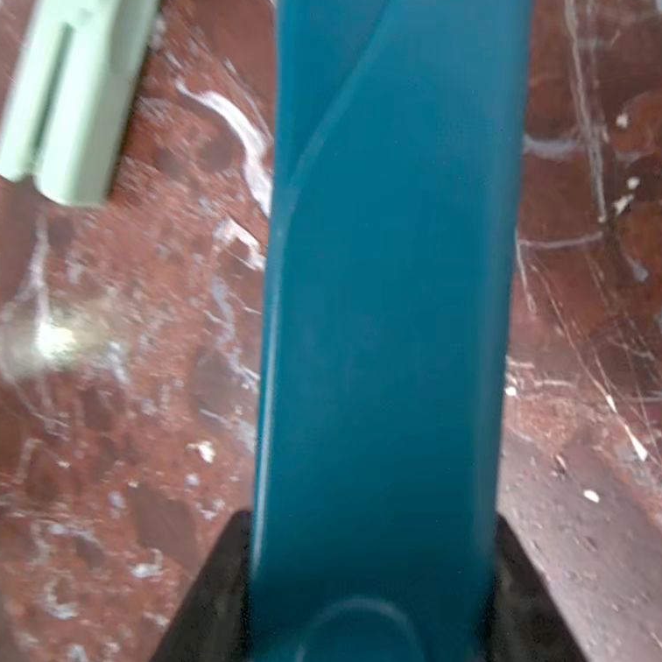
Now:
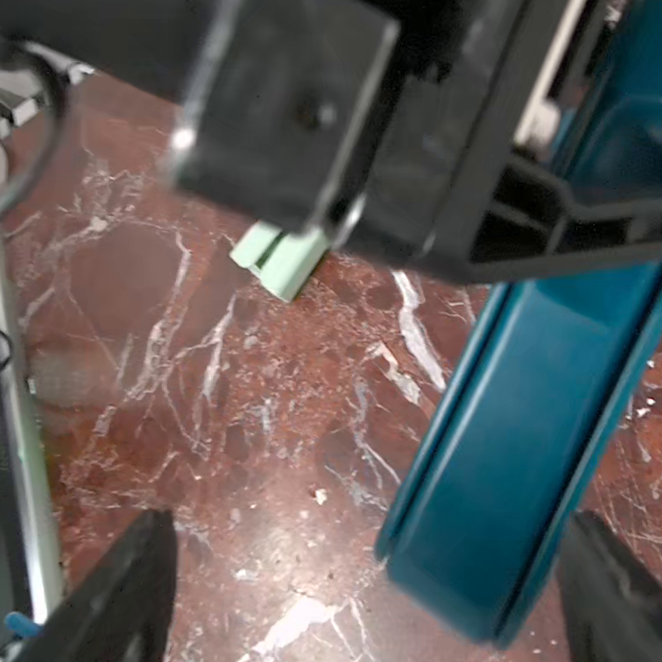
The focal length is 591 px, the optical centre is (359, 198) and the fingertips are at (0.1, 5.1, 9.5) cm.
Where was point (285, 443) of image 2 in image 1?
[149, 394]
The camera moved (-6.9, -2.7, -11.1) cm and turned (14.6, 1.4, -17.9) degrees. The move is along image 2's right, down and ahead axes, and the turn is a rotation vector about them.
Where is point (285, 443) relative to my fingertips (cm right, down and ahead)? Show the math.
Same point in image 1: (149, 394)
Lens distortion: small
With the camera's turn undone = (149, 394) rotated by (-14.6, -1.4, 17.9) degrees = (26, 490)
Parallax in x = 26 - 285 = -259 px
Pixels from centre = 26 - 359 = -333 px
Depth = (focal length · move right - pixels from centre · move ahead) / parallax = (591 · (-6.9) - (-333) · (-11.1)) / (-259) = (-4077.9 - 3696.3) / (-259) = -7774.2 / (-259) = 30.0 cm
Right of the camera ≈ -3.8 cm
Down from the camera ≈ 11.6 cm
From the fingertips = (right, down, depth) - fingertips = (-3.8, 11.6, 30.0) - (0.1, 5.1, 9.5) = (-3.9, 6.5, 20.5) cm
Between the fingers? no
